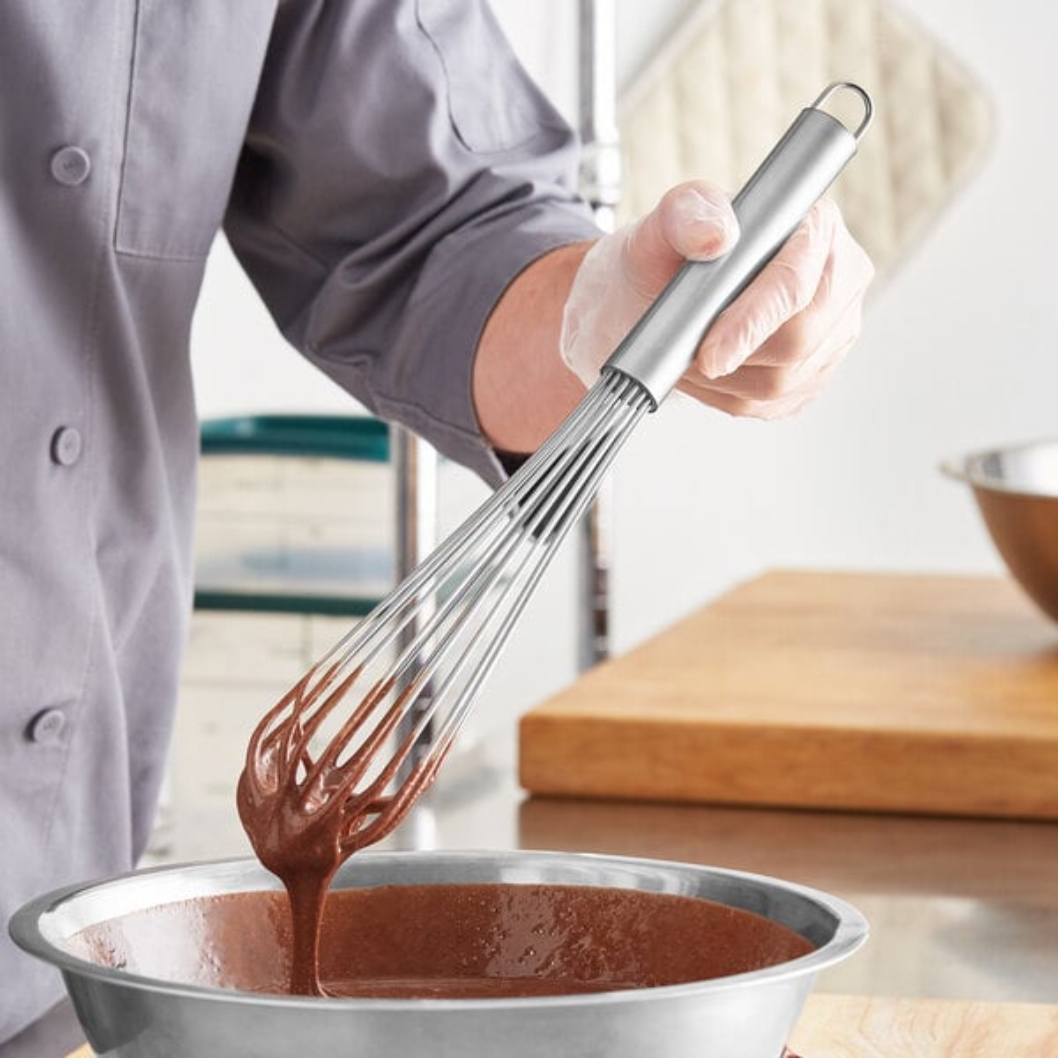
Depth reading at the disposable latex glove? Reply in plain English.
Roughly 45.5 inches.
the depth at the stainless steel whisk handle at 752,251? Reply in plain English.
It's about 43.2 inches away.
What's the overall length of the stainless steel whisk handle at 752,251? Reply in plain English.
It comes to about 5.3 inches.
